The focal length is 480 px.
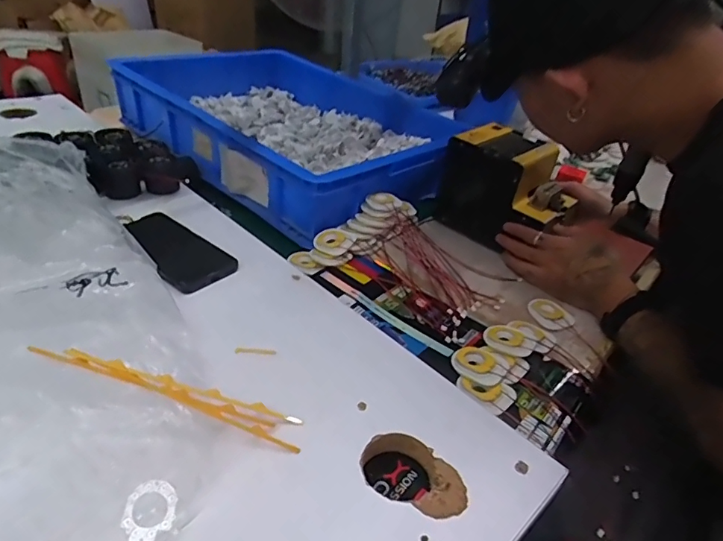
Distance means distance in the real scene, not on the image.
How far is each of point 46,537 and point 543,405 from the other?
425 mm

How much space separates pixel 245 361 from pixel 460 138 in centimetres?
46.5

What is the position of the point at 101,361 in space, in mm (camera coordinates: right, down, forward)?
(-203, 71, 382)

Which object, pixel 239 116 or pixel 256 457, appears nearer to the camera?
pixel 256 457

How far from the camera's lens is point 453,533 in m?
0.348

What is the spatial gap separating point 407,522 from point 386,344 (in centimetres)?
19.2

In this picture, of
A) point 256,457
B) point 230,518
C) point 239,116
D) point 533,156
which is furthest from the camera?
point 239,116

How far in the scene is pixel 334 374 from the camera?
465 mm

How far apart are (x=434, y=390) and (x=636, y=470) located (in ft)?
0.944

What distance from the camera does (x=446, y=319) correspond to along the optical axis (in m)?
0.603

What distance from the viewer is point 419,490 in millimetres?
404

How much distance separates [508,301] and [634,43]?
32.3 centimetres

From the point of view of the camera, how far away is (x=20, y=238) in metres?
0.528

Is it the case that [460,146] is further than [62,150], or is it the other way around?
[460,146]

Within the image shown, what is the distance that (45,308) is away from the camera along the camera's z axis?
403 millimetres

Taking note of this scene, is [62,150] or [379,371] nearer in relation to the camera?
[379,371]

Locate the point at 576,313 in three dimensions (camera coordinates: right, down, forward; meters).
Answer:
(0.281, 0.056, 0.624)

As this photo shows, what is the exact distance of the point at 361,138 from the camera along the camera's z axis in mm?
993

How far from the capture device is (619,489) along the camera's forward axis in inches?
21.73

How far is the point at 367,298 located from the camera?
24.28 inches

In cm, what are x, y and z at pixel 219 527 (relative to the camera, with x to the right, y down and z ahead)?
(-9.6, 17.6, 32.8)

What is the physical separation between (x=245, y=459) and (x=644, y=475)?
461 millimetres

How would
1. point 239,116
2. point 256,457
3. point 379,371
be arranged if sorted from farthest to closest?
point 239,116
point 379,371
point 256,457
